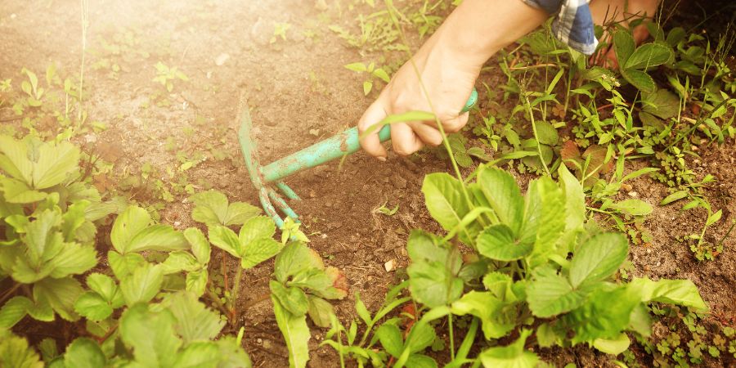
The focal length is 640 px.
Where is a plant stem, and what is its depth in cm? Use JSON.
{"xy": [235, 293], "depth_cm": 54.7}
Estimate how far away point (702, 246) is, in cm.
61.9
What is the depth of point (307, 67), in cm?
75.5
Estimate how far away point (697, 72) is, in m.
0.712
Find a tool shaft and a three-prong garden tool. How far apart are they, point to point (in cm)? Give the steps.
Tool shaft: at (318, 153), depth: about 60.7 cm
Three-prong garden tool: at (300, 162), depth: about 61.4 cm
Gap in the image plane: about 1.9 cm
Depth gap = 61.4 - 60.7 = 0.7 cm
Distance = sqrt(gap in the image plane^2 + depth gap^2) = sqrt(1.9^2 + 0.7^2) = 2.0 cm
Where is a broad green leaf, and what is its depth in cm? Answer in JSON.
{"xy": [668, 292], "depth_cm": 52.9}
